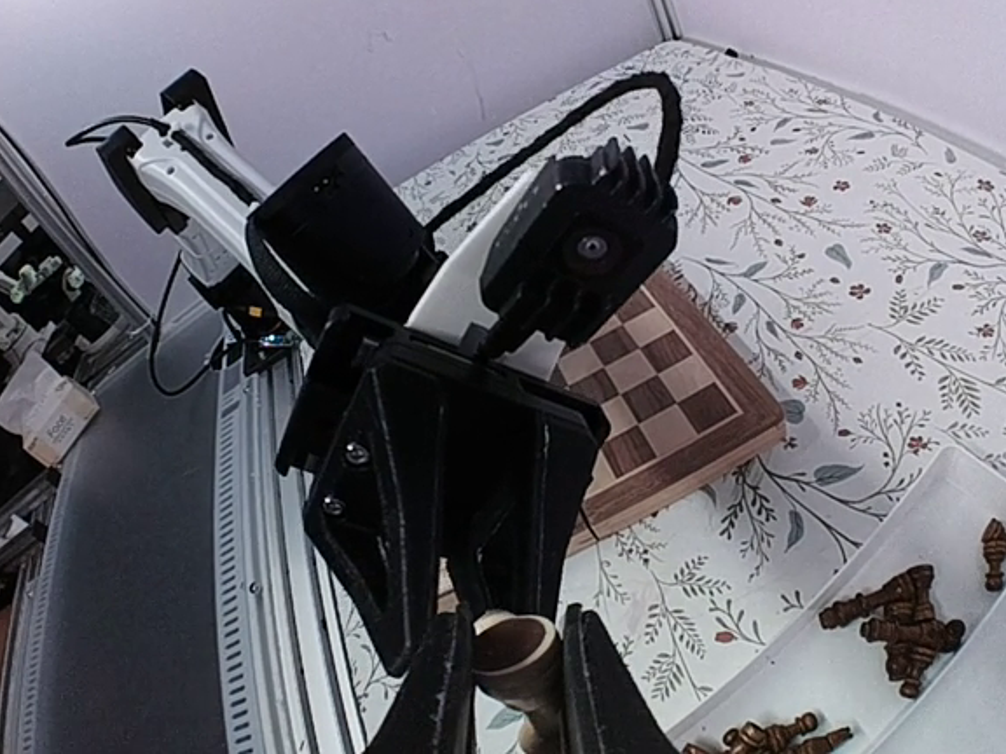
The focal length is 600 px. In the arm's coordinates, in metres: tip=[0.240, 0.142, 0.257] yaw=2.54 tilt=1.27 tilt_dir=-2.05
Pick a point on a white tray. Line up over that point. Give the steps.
White tray: at (833, 676)
Where the gripper would land: (693, 743)
Error right in the picture ≈ 0.080 m
Error up in the picture ≈ 0.019 m
Picture right, in the arm's axes = (cos(yaw), sin(yaw)) = (cos(2.54), sin(2.54)) = (-0.824, 0.566)
Picture up, in the arm's axes = (-sin(yaw), cos(yaw)) = (-0.566, -0.824)
Move = error right × picture right + error up × picture up = 0.080 × (-0.824, 0.566) + 0.019 × (-0.566, -0.824) = (-0.077, 0.030) m
New position = tip + move = (0.240, 0.142) + (-0.077, 0.030) = (0.163, 0.172) m
Distance to move = √((-0.077)² + 0.030²) = 0.083 m
Lined up before the move (within 0.02 m)? 0.083 ≥ 0.02, so no
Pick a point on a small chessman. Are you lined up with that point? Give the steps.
Small chessman: at (1001, 543)
Where the gripper would land: (693, 743)
Error right in the picture ≈ 0.193 m
Error up in the picture ≈ 0.054 m
Picture right, in the arm's axes = (cos(yaw), sin(yaw)) = (cos(2.54), sin(2.54)) = (-0.824, 0.566)
Picture up, in the arm's axes = (-sin(yaw), cos(yaw)) = (-0.566, -0.824)
Move = error right × picture right + error up × picture up = 0.193 × (-0.824, 0.566) + 0.054 × (-0.566, -0.824) = (-0.190, 0.065) m
New position = tip + move = (0.240, 0.142) + (-0.190, 0.065) = (0.050, 0.207) m
Distance to move = √((-0.190)² + 0.065²) = 0.201 m
Lined up (within 0.02 m)? 0.201 ≥ 0.02, so no
